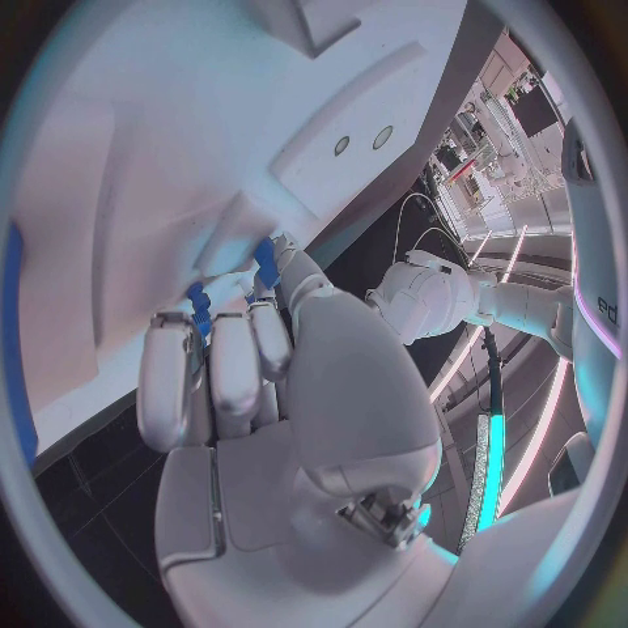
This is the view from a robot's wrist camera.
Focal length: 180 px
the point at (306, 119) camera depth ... 3 inches
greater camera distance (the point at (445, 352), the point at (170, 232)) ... the point at (445, 352)
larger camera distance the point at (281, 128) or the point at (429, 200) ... the point at (429, 200)
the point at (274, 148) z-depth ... 3 inches
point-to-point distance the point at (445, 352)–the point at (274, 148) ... 62 inches
